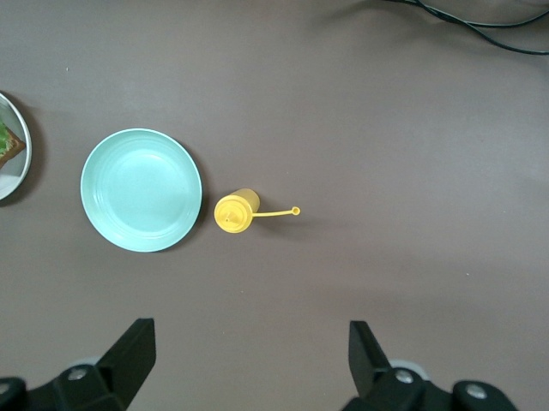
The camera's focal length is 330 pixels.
sideways and up-down fingertip shift to the yellow squeeze bottle at pixel <235, 211>:
Left 37 mm, up 26 mm.
depth reading for the yellow squeeze bottle at pixel <235, 211>:
401 mm.
